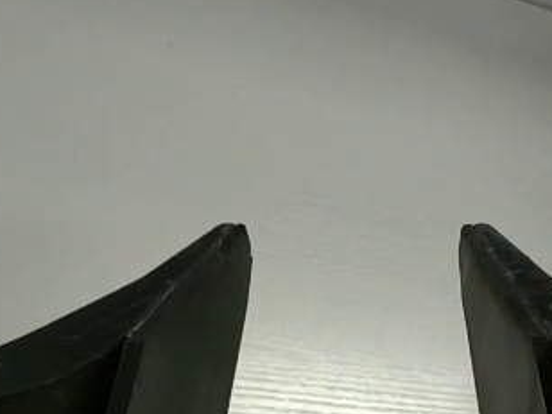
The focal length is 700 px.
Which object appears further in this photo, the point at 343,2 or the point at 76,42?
the point at 343,2

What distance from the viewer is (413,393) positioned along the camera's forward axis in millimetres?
431

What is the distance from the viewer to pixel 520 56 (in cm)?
64.6

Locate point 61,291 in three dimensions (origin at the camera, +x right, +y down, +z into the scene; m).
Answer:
(-0.114, 0.045, 0.405)

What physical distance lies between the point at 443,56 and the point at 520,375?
0.556 meters

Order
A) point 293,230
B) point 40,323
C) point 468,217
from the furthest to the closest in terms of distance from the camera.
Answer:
point 468,217 > point 293,230 > point 40,323

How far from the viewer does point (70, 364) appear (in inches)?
3.12

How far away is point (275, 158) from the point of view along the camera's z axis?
0.494m

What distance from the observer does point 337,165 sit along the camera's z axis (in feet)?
1.660

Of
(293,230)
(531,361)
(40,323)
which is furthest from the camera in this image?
(293,230)

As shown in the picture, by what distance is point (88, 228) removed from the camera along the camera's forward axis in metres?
0.428

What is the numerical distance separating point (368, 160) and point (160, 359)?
0.433m

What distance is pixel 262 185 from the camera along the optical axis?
0.479 meters

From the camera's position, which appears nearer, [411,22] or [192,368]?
[192,368]

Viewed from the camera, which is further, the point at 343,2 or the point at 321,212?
the point at 343,2

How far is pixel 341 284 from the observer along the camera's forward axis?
45.6 centimetres

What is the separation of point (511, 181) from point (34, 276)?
0.357 m

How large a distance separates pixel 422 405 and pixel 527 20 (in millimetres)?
437

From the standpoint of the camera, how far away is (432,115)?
1.852ft

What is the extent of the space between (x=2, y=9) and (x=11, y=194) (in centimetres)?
14.5

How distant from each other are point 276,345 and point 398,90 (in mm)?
250

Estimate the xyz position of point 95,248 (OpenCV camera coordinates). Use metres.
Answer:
(-0.101, 0.023, 0.424)

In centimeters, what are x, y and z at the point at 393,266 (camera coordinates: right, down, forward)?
(8.0, 4.0, 47.4)
